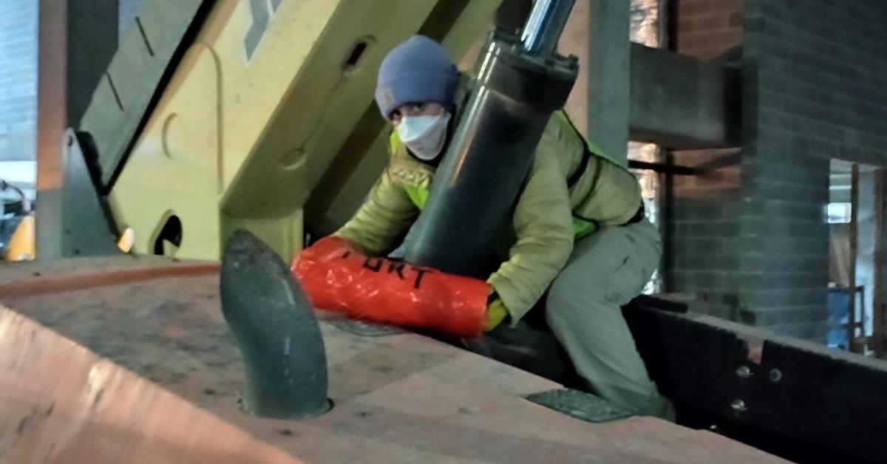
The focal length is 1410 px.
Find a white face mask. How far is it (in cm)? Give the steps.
Location: (424, 134)
Endpoints: (400, 141), (446, 127)
Span in pixels = √((446 - 400)² + (141 - 127)²) = 48 px
True span ≈ 12.1 cm
Distance from the camera = focal length · true span / span in pixels = 1410 · 12.1 / 48 = 355.4 cm
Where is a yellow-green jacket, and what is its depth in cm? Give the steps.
Location: (532, 210)
Endpoints: (335, 234), (639, 199)
Span in pixels = √((639 - 335)² + (234 - 199)²) = 306 px
True span ≈ 80.0 cm
Distance from the camera = focal length · true span / span in pixels = 1410 · 80.0 / 306 = 368.6 cm
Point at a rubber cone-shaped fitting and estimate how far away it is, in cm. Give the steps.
Location: (273, 332)
Endpoints: (239, 230), (301, 417)
Span in pixels = √((301 - 239)² + (417 - 230)²) = 197 px
True span ≈ 34.3 cm
Distance from the camera = focal length · true span / span in pixels = 1410 · 34.3 / 197 = 245.5 cm
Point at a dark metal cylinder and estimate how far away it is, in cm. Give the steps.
Location: (488, 155)
Endpoints: (439, 269), (533, 58)
Span in pixels = √((533 - 439)² + (269 - 58)²) = 231 px
True span ≈ 56.1 cm
Distance from the camera = focal length · true span / span in pixels = 1410 · 56.1 / 231 = 342.4 cm
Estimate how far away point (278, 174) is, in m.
4.17
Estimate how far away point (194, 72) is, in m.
4.20
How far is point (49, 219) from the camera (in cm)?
484.0
